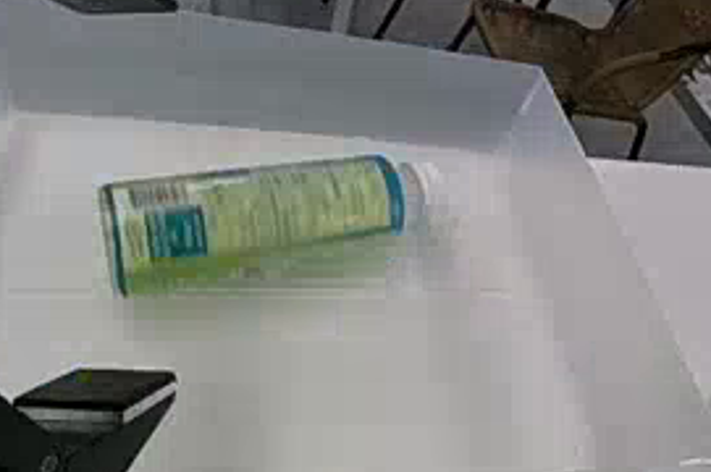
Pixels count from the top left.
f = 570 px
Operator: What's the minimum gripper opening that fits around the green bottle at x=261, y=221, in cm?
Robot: 5.4 centimetres
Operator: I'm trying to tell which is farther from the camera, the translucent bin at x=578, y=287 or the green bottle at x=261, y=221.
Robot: The translucent bin
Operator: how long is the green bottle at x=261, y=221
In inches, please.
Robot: 6.5 inches
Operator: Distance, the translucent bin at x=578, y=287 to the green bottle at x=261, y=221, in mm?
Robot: 183 millimetres
